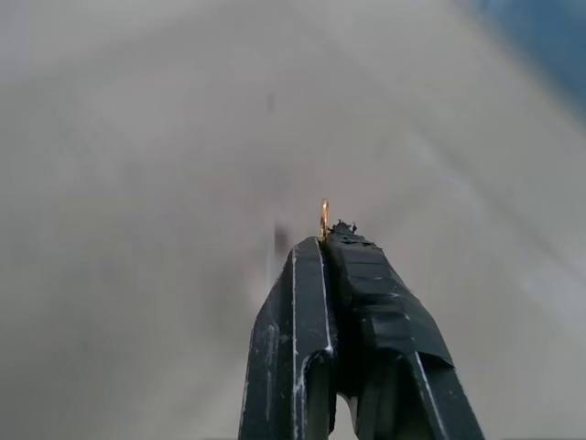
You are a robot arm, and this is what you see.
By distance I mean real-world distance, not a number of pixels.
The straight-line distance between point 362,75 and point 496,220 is one hundred one millimetres.
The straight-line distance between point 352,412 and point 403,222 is one hundred eleven millimetres.
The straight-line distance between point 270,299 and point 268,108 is one hundred twenty-seven millimetres.
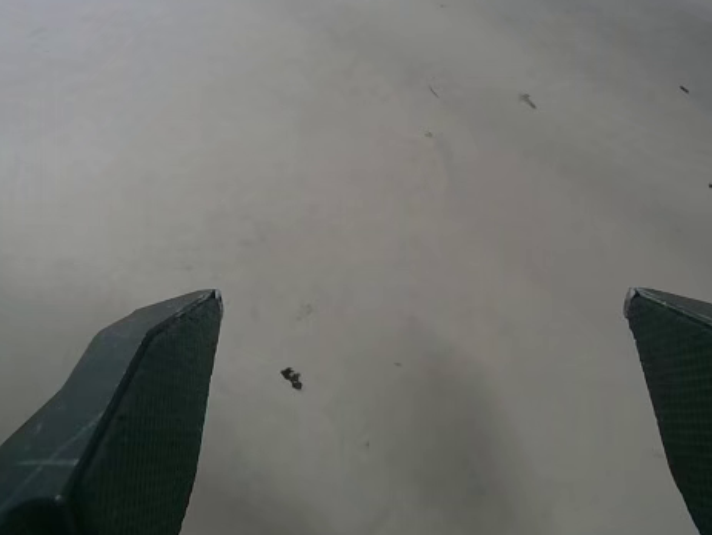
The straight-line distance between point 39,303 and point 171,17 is one hundred fourteen millimetres.
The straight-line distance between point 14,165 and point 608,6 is two hundred sixty-six millimetres.
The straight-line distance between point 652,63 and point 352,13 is one hundred thirty-three millimetres.
